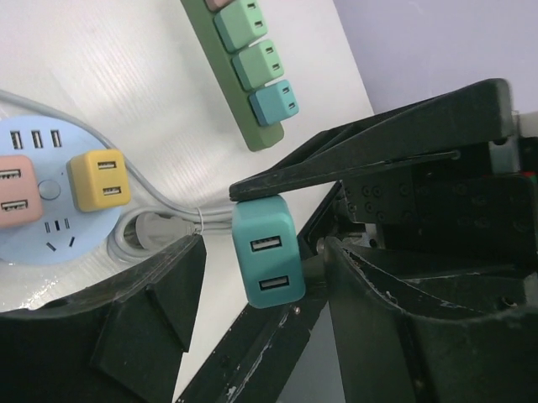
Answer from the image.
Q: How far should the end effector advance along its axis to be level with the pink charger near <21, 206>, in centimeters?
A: 3.4cm.
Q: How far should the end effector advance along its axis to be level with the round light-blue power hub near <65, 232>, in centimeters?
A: 5.2cm.
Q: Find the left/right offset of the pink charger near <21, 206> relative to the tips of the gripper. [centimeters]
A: Left: 14.1cm.
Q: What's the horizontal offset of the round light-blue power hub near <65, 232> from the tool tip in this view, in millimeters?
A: Left: 149mm.
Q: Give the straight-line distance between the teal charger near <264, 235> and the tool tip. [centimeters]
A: 1.9cm.
